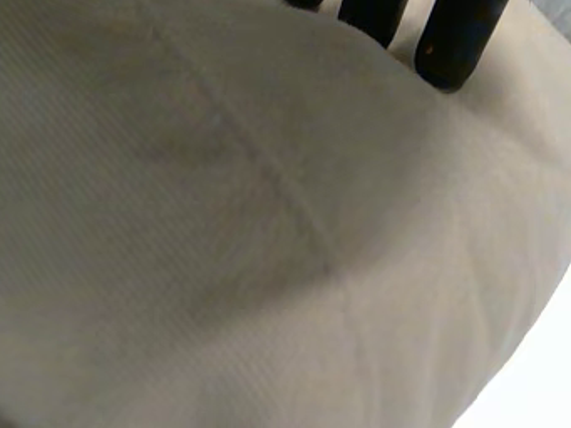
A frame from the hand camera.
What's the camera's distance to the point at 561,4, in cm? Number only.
61.2
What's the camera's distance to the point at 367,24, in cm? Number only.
13.8
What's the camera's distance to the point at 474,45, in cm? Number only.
12.6
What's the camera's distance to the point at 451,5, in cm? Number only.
12.2
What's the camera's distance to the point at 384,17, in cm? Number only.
13.7
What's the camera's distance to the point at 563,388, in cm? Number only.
18.7
